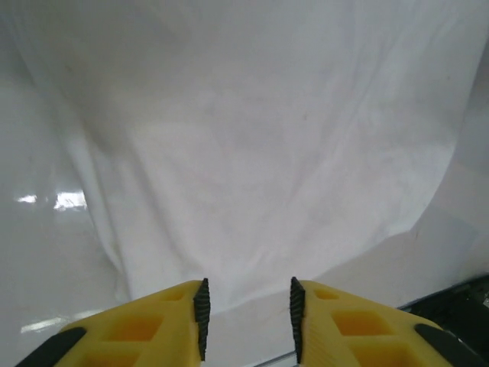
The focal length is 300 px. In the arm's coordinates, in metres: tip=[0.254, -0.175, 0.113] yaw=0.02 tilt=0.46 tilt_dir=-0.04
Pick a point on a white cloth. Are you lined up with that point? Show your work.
White cloth: at (252, 141)
Spot straight below the gripper: (174, 178)
Error right in the picture ≈ 0.049 m
Error up in the picture ≈ 0.013 m
Picture right, in the arm's axes = (cos(yaw), sin(yaw)) = (cos(0.02), sin(0.02)) = (1.000, 0.020)
Picture up, in the arm's axes = (-sin(yaw), cos(yaw)) = (-0.020, 1.000)
Move = error right * picture right + error up * picture up = 0.049 * (1.000, 0.020) + 0.013 * (-0.020, 1.000) = (0.049, 0.014) m
Target = tip + move = (0.254, -0.175) + (0.049, 0.014) = (0.303, -0.161) m
Distance to move = sqrt(0.049^2 + 0.014^2) = 0.051 m
Lined up (within 0.02 m)? 0.051 >= 0.02, so no
